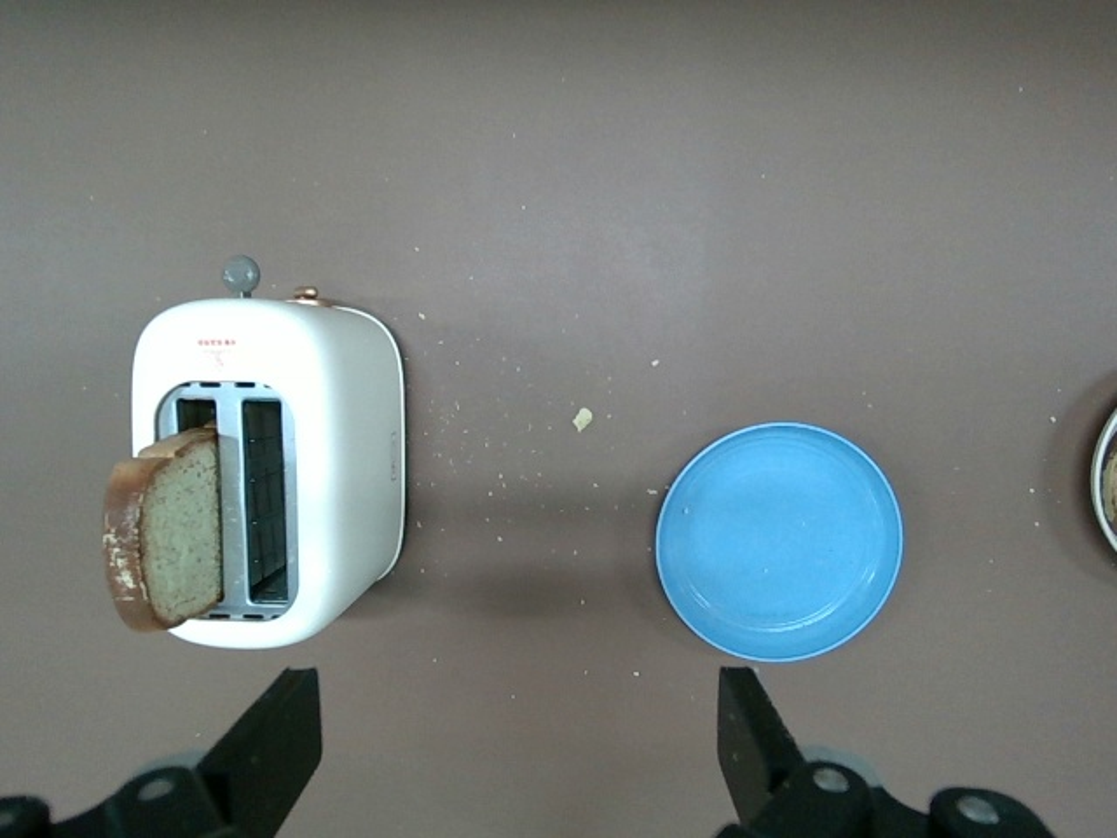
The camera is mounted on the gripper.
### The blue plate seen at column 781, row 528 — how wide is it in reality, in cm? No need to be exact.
20 cm

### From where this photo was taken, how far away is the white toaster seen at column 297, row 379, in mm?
404 mm

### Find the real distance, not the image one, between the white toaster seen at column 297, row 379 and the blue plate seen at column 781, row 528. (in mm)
389 mm

